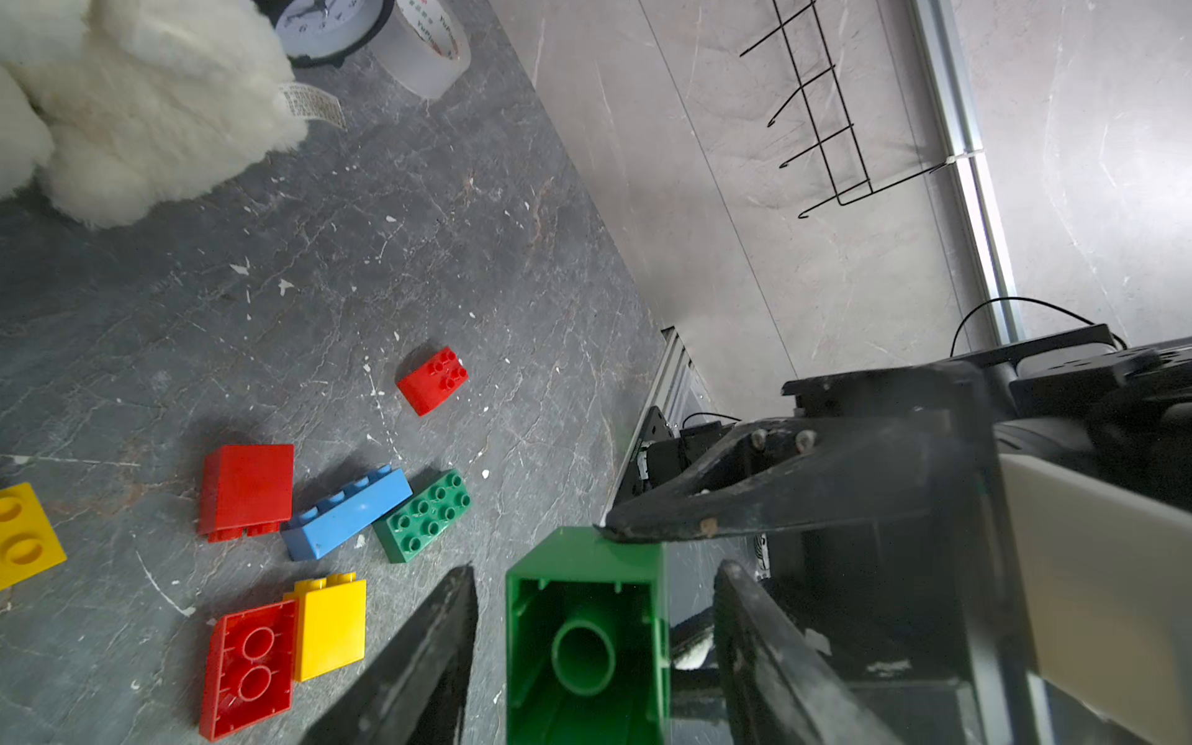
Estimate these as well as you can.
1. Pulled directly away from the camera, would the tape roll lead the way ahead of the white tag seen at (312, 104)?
yes
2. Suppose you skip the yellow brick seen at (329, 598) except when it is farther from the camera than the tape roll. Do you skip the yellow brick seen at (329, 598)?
yes
